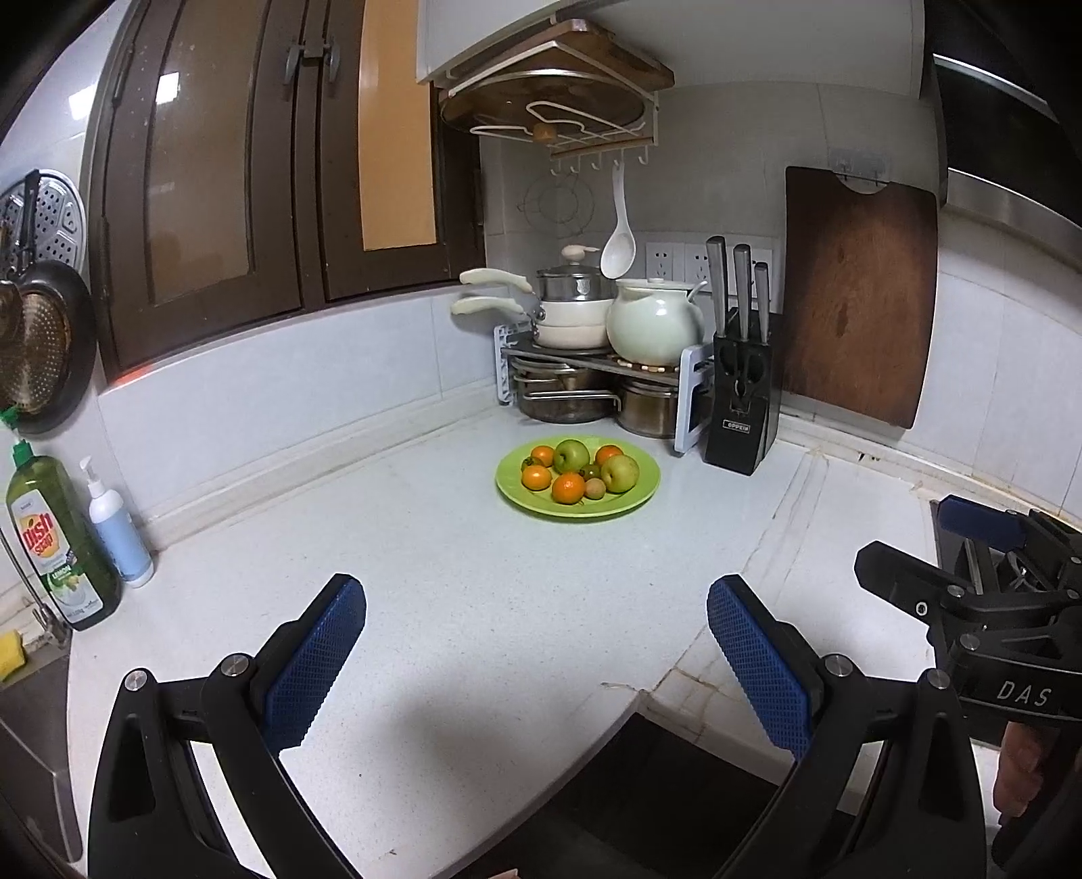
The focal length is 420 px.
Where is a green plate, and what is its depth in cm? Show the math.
Location: (508, 474)
Edge pixels: (496, 476), (660, 476)
Apparent span = 660 - 496 = 164 px
Real span ≈ 22.1 cm
Depth = focal length · real span / apparent span = 420 · 22.1 / 164 = 56.6 cm
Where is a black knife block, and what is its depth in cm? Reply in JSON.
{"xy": [745, 367], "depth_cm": 49.4}
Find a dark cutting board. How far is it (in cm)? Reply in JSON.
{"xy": [858, 254], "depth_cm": 43.9}
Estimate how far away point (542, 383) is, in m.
0.732
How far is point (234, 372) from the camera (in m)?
0.481
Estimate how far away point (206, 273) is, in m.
0.450
